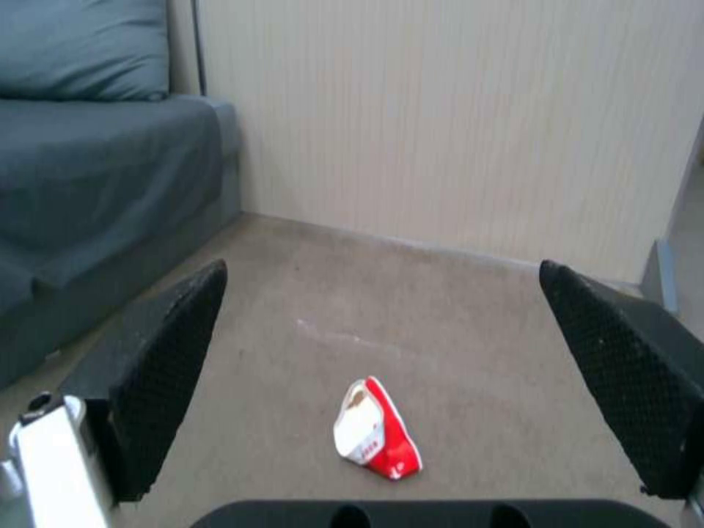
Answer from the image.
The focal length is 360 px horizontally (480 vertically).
Prompt: Is the surface at column 624, row 251 or is the surface at column 480, row 419 the farther one from the camera? Reply in plain English.
Response: The surface at column 624, row 251, it's more distant.

Prompt: What's the depth of the surface at column 310, row 170 in this frame? Use cm. Roughly is fine. Reply in plain English.
Response: Around 116 cm.

Prompt: What's nearer the camera in this picture, the surface at column 573, row 436 or the surface at column 430, row 361? Reply in plain English.
Response: The surface at column 573, row 436 is the nearer one.

Prompt: Is the surface at column 58, row 318 farther from the camera than the surface at column 253, row 264, or is it the other way around? Reply in plain English.
Response: That's the surface at column 253, row 264.

